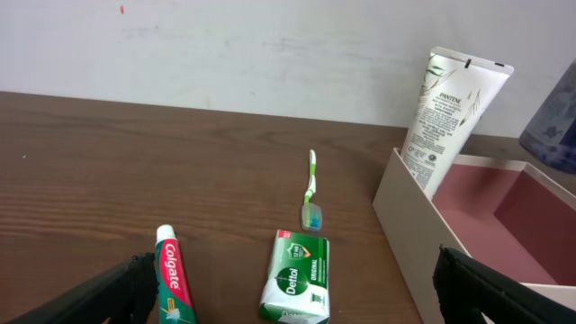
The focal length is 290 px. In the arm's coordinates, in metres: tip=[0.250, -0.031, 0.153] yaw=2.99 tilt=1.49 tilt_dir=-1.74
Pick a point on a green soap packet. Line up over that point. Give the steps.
Green soap packet: at (294, 301)
Spot straight below the gripper: below the picture
Offset right in the picture ≈ 0.028 m
Offset up in the picture ≈ 0.080 m
Picture right, in the arm's axes = (cos(yaw), sin(yaw)) = (cos(2.99), sin(2.99)) = (-0.989, 0.151)
Picture up, in the arm's axes = (-sin(yaw), cos(yaw)) = (-0.151, -0.989)
Move = offset right · picture right + offset up · picture up = 0.028 · (-0.989, 0.151) + 0.080 · (-0.151, -0.989) = (-0.040, -0.075) m
Target = tip + move = (0.250, -0.031) + (-0.040, -0.075) = (0.210, -0.106) m
Distance to move = √((-0.040)² + (-0.075)²) = 0.085 m
Lined up to begin with (within 0.02 m)? 0.085 ≥ 0.02, so no
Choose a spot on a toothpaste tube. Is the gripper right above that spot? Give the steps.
Toothpaste tube: at (175, 300)
Spot straight below the gripper: below the picture
Offset right in the picture ≈ -0.068 m
Offset up in the picture ≈ 0.080 m
Picture right, in the arm's axes = (cos(yaw), sin(yaw)) = (cos(2.99), sin(2.99)) = (-0.989, 0.151)
Picture up, in the arm's axes = (-sin(yaw), cos(yaw)) = (-0.151, -0.989)
Move = offset right · picture right + offset up · picture up = -0.068 · (-0.989, 0.151) + 0.080 · (-0.151, -0.989) = (0.055, -0.089) m
Target = tip + move = (0.250, -0.031) + (0.055, -0.089) = (0.305, -0.120) m
Distance to move = √(0.055² + (-0.089)²) = 0.105 m
Lined up (within 0.02 m)? 0.105 ≥ 0.02, so no
